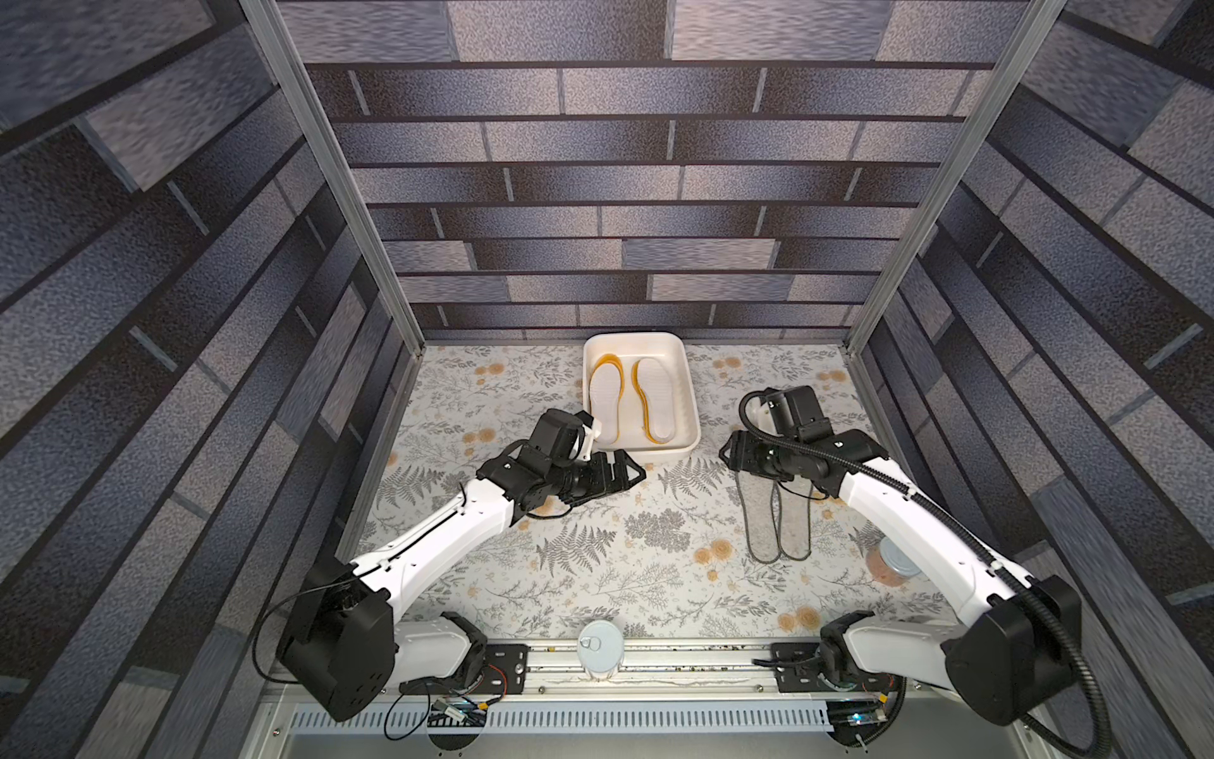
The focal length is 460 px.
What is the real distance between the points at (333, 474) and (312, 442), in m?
0.097
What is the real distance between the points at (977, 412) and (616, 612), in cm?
75.9
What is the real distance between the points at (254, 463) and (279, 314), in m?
0.245
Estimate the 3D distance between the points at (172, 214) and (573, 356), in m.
0.791
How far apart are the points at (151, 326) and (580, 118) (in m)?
0.717
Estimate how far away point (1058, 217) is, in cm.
69.3
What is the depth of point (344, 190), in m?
0.909
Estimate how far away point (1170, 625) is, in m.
0.561
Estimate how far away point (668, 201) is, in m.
0.973
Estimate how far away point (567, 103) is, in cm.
83.3
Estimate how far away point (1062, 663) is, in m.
0.415
